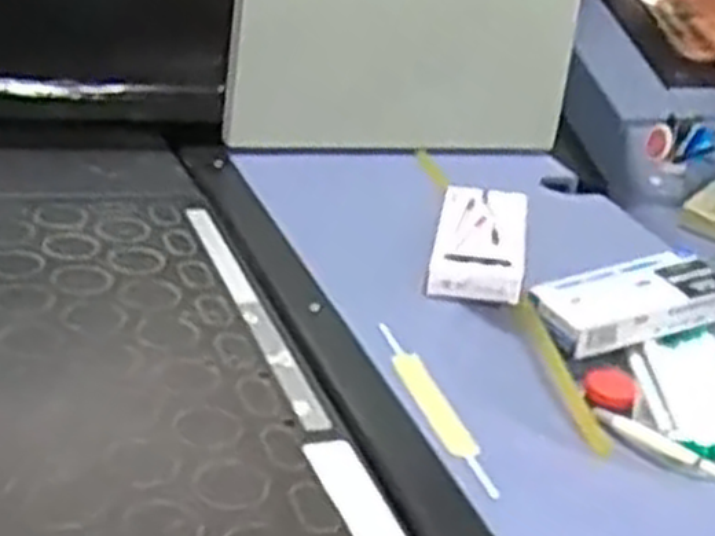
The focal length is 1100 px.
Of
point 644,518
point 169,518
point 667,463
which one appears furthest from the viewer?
point 667,463

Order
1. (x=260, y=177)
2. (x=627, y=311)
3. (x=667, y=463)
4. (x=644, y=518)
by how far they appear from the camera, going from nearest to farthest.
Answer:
(x=644, y=518)
(x=667, y=463)
(x=627, y=311)
(x=260, y=177)

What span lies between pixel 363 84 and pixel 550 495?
1.864 feet

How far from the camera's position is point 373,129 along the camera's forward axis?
1.12 metres

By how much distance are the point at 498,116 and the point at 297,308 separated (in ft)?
1.44

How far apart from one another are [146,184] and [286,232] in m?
0.15

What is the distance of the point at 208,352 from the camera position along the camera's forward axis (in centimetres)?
72.2

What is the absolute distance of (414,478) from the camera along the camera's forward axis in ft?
2.08

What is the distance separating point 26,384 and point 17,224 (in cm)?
22.1

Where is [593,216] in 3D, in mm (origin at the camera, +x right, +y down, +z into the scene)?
(226, -49, 1066)

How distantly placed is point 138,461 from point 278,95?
1.787ft

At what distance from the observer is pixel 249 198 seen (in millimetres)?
984

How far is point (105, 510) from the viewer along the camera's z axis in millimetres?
561

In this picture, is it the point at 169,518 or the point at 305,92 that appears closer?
the point at 169,518

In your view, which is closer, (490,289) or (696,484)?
(696,484)

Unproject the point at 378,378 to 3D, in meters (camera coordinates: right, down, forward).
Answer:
(0.014, 0.073, 0.725)

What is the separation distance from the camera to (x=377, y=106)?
1.12m

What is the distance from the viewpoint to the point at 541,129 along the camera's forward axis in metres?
1.16

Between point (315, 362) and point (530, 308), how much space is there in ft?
0.63

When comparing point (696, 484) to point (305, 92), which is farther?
point (305, 92)

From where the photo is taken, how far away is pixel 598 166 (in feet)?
5.57

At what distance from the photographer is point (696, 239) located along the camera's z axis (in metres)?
1.61

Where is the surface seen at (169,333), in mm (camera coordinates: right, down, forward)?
(-126, 44, 738)
